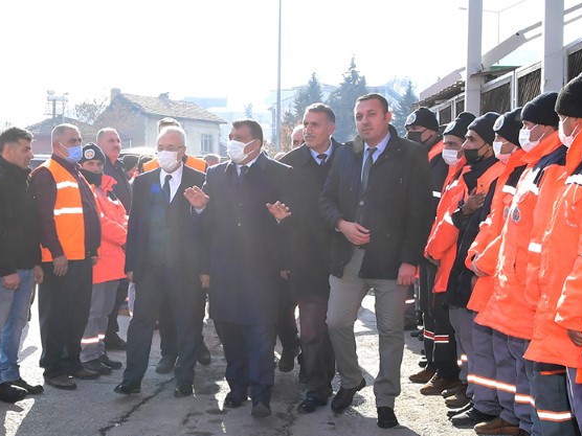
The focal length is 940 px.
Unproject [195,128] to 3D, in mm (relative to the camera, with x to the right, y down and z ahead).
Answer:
(-7774, -7244, 76139)

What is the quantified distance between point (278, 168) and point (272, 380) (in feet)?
5.38

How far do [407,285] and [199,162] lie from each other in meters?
3.28

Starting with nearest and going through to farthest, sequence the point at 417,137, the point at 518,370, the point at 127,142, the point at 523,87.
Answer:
1. the point at 518,370
2. the point at 417,137
3. the point at 523,87
4. the point at 127,142

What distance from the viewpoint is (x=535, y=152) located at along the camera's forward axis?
18.5ft

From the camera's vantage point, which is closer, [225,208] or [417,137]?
[225,208]

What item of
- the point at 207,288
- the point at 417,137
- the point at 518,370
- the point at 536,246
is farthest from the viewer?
the point at 417,137

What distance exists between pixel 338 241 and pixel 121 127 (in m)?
65.6

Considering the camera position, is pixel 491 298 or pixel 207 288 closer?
pixel 491 298

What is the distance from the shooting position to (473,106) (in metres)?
13.1

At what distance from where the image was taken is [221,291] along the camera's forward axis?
23.9 feet

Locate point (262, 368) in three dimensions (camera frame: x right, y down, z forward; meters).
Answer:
(-0.22, 1.14, 7.08)

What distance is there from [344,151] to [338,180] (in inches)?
9.4

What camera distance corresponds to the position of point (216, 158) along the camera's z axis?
1071 cm

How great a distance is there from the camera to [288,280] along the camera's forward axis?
304 inches

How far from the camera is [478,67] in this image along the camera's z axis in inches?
520

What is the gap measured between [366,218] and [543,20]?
4002 mm

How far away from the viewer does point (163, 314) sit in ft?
30.1

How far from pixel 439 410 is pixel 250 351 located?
1.52 metres

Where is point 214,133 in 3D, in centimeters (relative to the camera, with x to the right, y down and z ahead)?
(-656, -713, 7985)

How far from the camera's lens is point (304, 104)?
75.0 m

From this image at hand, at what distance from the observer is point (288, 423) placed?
268 inches

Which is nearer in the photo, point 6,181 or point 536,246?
point 536,246
